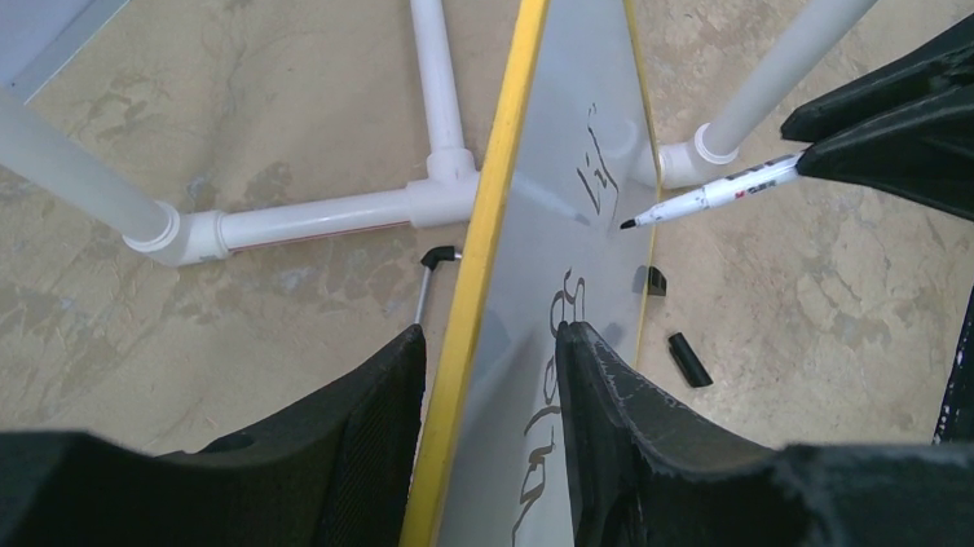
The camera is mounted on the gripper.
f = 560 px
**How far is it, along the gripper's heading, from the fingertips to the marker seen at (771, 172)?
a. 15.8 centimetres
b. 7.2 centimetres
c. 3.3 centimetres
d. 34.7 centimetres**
b

